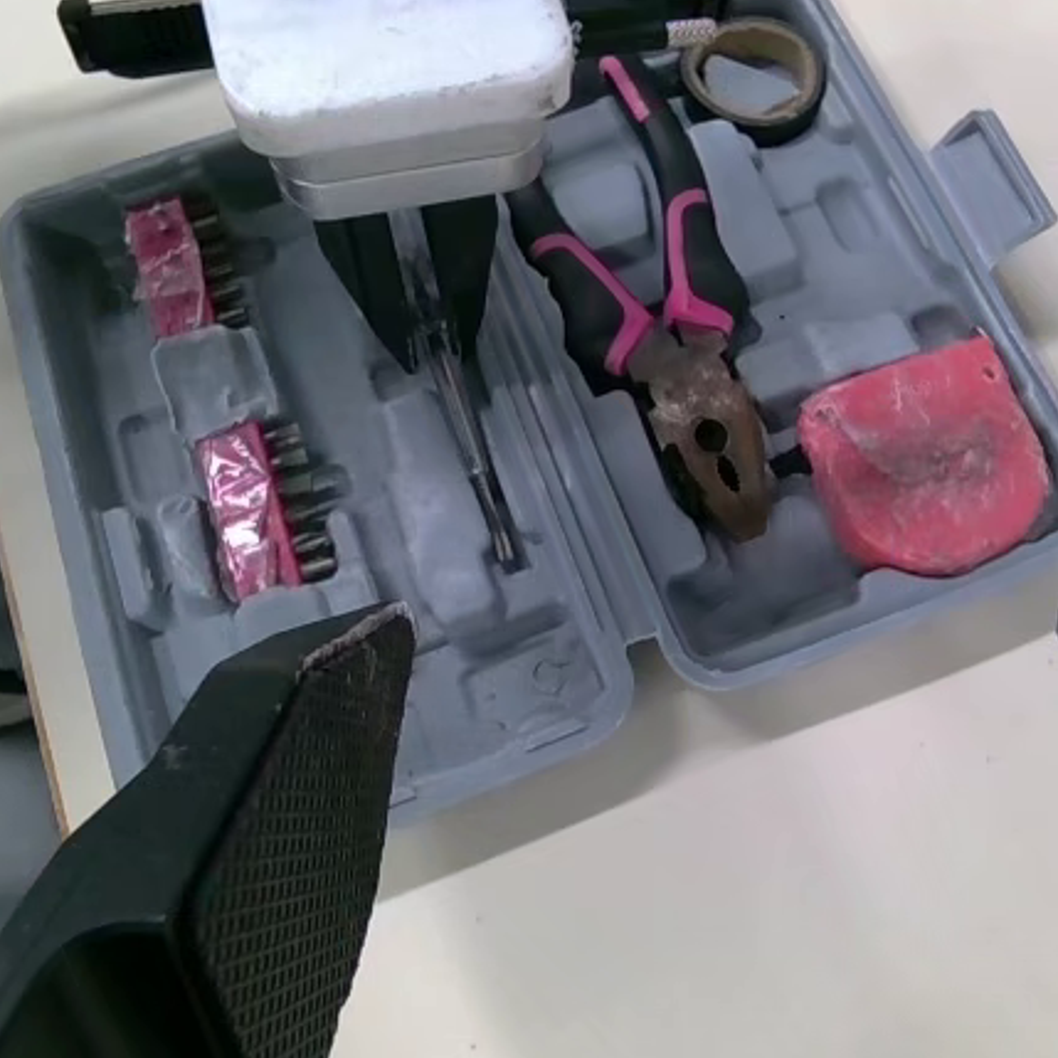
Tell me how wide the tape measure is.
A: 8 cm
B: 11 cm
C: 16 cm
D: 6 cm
D

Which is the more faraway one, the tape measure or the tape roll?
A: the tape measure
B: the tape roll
B

